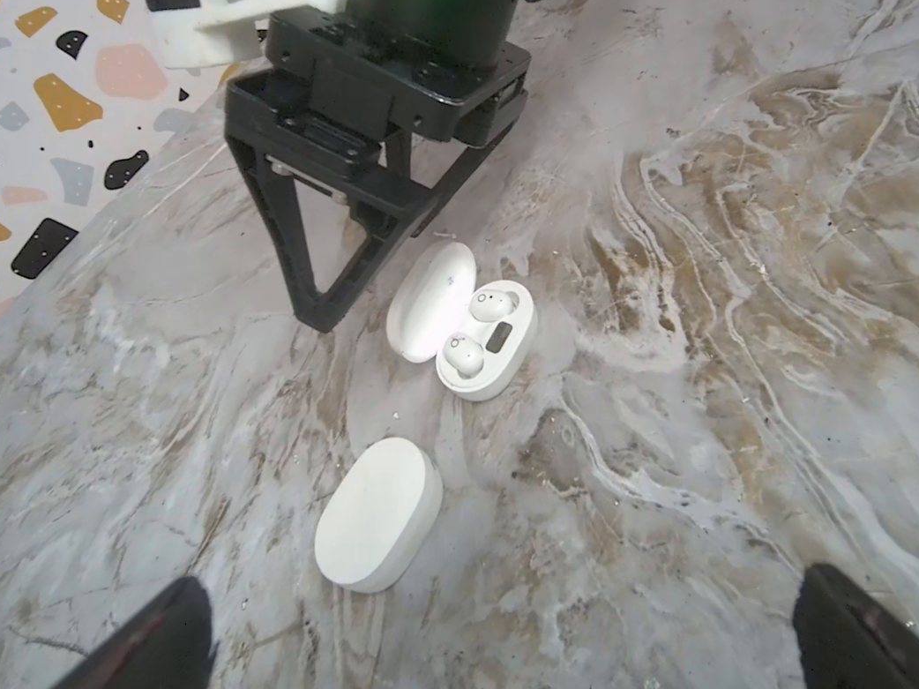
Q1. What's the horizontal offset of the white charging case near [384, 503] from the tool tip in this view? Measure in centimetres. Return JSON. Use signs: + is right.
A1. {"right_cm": -4.6}

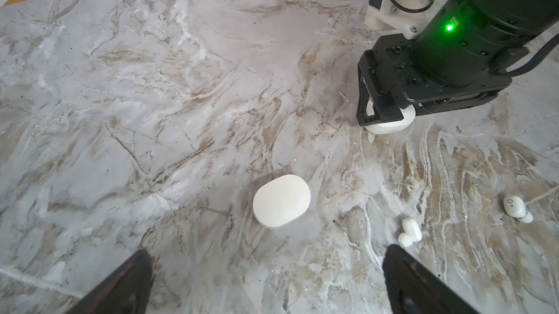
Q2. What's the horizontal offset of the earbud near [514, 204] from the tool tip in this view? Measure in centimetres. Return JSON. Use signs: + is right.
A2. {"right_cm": 26.0}

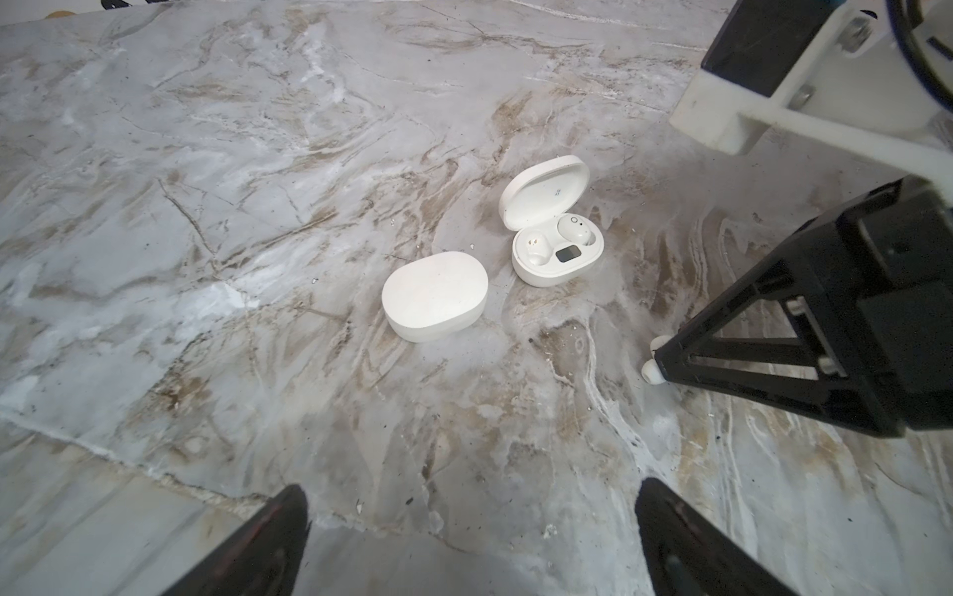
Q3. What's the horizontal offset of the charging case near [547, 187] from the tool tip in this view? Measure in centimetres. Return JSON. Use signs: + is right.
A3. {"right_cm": 5.2}

